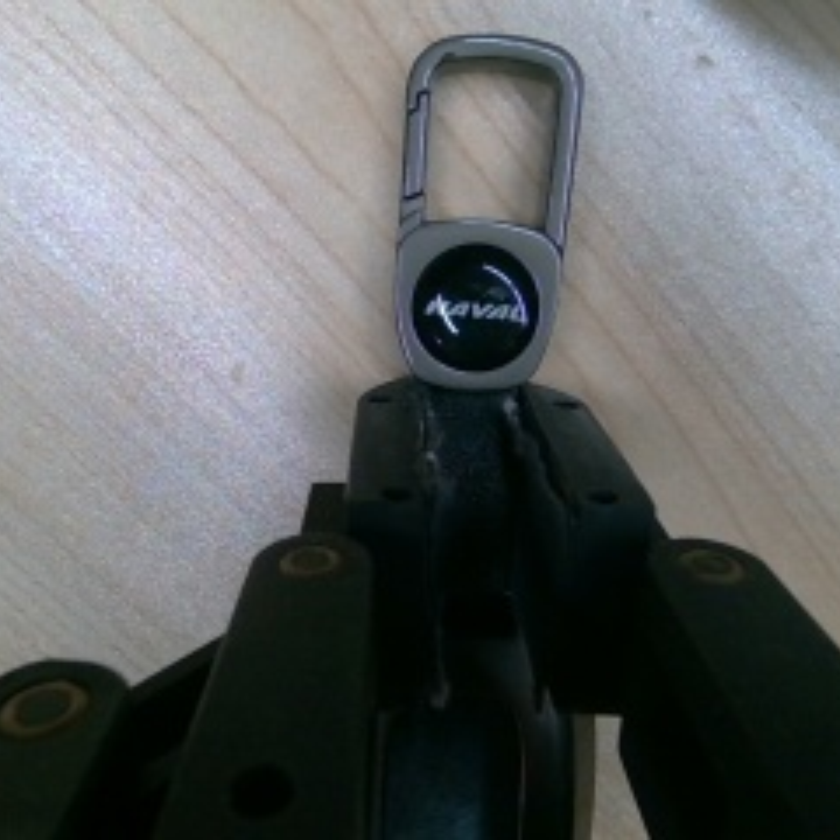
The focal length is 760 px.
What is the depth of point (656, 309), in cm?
10.3
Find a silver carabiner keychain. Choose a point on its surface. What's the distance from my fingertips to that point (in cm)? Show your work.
Where the fingertips would meet: at (461, 464), depth ≈ 11.2 cm
Silver carabiner keychain: at (477, 264), depth ≈ 7.8 cm
Ahead = object depth − fingertip depth = 7.8 − 11.2 = -3.4 cm
Right of the fingertips ≈ -0.1 cm
Down from the fingertips ≈ -2.2 cm
Distance = √(ahead² + right² + down²) = √((-3.4)² + (-0.1)² + (-2.2)²) = 4.1 cm
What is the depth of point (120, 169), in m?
0.099
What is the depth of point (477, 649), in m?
0.084
